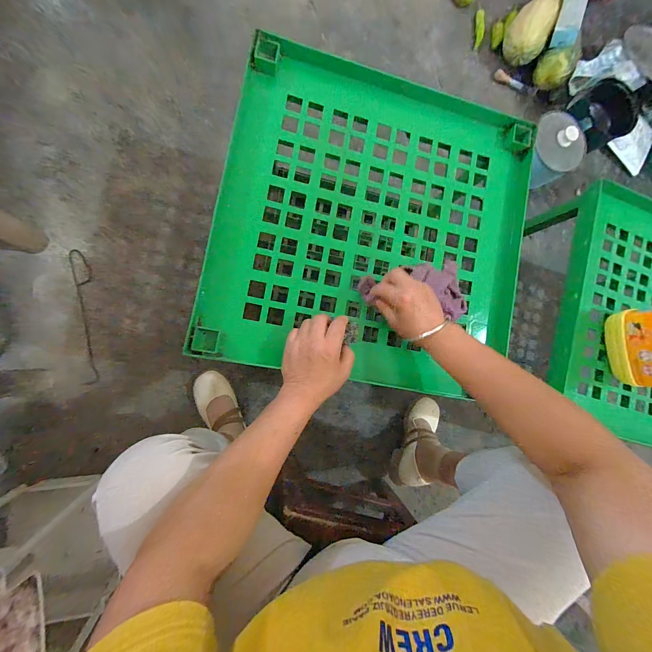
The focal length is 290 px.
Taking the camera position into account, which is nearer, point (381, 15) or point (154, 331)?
point (154, 331)

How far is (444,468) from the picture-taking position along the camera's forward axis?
0.678 meters

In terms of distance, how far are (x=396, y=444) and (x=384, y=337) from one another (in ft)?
1.482

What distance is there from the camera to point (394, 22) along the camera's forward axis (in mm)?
909

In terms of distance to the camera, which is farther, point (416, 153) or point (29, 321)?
point (29, 321)

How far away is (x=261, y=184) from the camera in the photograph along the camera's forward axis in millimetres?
451

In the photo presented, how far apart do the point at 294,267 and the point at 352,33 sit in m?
0.900

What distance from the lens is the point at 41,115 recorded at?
736 mm

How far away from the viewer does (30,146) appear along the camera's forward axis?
0.733 meters

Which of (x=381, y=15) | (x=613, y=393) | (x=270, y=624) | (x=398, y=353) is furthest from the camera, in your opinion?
(x=381, y=15)

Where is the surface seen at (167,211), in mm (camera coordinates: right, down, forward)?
(-425, -306, 788)

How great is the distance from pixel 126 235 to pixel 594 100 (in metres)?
1.394

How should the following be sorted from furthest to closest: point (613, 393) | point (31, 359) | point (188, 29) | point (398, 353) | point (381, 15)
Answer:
1. point (381, 15)
2. point (188, 29)
3. point (31, 359)
4. point (613, 393)
5. point (398, 353)

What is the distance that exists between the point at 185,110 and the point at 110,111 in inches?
7.18

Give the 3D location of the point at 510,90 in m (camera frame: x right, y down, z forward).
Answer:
(0.601, -0.766, 0.957)

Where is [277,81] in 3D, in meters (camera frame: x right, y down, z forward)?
(-0.076, -0.385, 0.463)

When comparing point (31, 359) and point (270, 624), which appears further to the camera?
point (31, 359)

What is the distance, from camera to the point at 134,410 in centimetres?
76.3

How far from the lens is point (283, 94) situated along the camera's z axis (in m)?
0.467

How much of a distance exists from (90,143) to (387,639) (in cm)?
110.2

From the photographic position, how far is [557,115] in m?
0.776

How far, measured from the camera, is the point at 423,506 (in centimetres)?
82.1

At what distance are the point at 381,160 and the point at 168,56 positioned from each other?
74.3 cm
